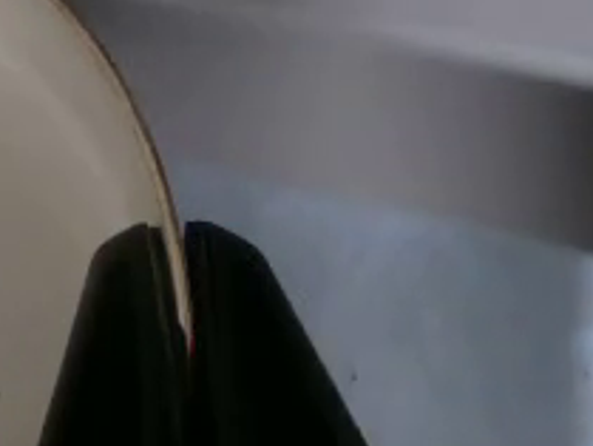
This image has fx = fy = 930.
Query: Let me know the depth of the surface at (531, 325).
Result: The distance from the camera to the surface at (531, 325) is 25.9 inches.
Query: distance camera the surface at (534, 18)
Result: In camera coordinates, the surface at (534, 18) has a depth of 12.4 inches.
Query: How far is the surface at (495, 342) away from the surface at (534, 413)?
Result: The surface at (534, 413) lies at a distance from the surface at (495, 342) of about 2.1 inches.
Query: Report the depth value at the surface at (497, 197).
Result: The distance from the camera to the surface at (497, 197) comes out to 22.7 inches.
Query: What depth does the camera see the surface at (398, 427) at?
Result: The surface at (398, 427) appears at a camera distance of 26.4 inches.
Query: Give me the depth of the surface at (276, 149).
Result: The surface at (276, 149) sits 23.2 inches from the camera.
